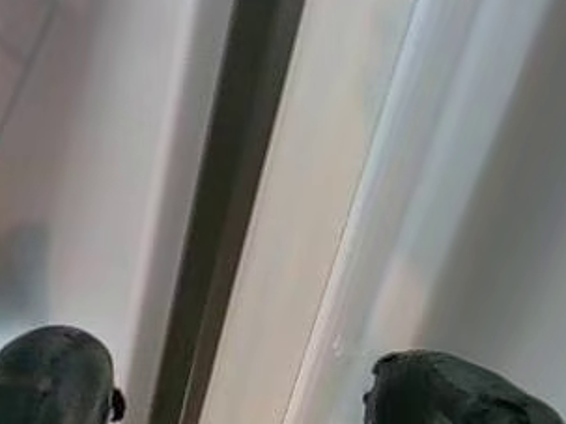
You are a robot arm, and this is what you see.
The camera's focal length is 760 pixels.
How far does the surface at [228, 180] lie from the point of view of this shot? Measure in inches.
It's 10.5 inches away.

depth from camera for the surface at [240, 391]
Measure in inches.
The camera is 10.3 inches from the surface at [240, 391].

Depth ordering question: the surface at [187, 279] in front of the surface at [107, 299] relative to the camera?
Yes

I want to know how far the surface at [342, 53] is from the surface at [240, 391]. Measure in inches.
Around 4.7 inches.

